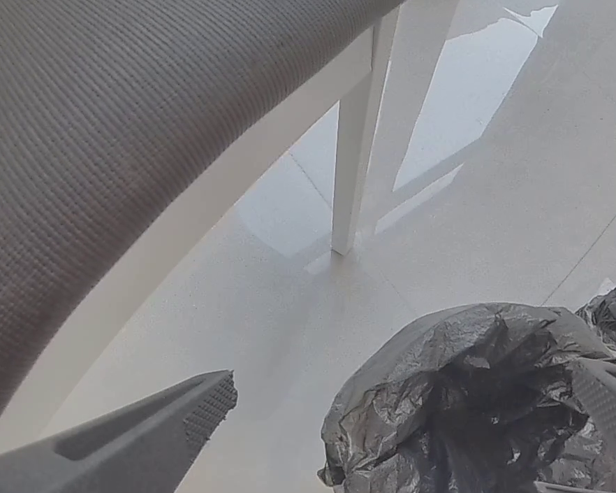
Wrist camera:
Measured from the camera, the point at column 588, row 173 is 59cm away.
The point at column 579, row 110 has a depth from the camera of 65cm.
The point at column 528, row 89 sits 68cm from the camera.
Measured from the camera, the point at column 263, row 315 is 52cm away.
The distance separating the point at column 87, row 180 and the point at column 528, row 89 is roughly 88cm.
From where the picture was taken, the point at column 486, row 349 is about 27cm away.
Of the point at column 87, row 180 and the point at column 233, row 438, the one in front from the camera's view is the point at column 87, row 180.
